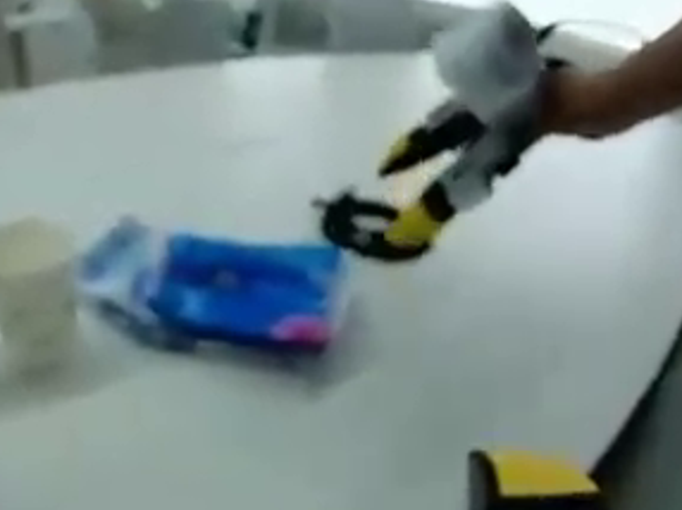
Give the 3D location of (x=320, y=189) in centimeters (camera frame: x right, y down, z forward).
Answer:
(-2.3, -7.7, 59.3)

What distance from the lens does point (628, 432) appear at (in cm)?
31.5

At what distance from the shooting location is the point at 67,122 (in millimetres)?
737

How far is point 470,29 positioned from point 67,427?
1.190 feet

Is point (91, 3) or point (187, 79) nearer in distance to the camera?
point (187, 79)

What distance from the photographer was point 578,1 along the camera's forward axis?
85.08 inches

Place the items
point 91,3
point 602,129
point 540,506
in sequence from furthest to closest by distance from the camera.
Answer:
1. point 91,3
2. point 602,129
3. point 540,506

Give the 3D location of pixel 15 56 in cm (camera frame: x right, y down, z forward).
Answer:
(-190.5, -124.2, 242.9)

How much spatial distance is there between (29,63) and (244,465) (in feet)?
10.347

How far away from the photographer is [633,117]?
1.045 feet

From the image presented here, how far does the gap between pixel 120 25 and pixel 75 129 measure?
198.5 cm

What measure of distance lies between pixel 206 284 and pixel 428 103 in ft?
2.755

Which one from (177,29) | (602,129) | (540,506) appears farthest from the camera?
(177,29)

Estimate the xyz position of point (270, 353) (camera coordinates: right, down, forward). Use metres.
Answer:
(-0.047, 0.068, 0.341)

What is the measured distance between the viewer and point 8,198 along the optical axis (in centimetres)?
48.4

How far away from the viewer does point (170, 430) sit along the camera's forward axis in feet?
0.890

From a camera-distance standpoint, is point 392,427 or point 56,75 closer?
point 392,427

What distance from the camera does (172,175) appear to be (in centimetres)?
58.2

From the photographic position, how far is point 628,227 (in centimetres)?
62.9

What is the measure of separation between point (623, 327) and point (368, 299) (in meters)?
0.253

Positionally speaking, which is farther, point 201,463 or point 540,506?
point 201,463

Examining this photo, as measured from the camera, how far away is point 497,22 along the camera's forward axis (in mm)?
297

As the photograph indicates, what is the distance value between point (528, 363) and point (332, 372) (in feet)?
0.512
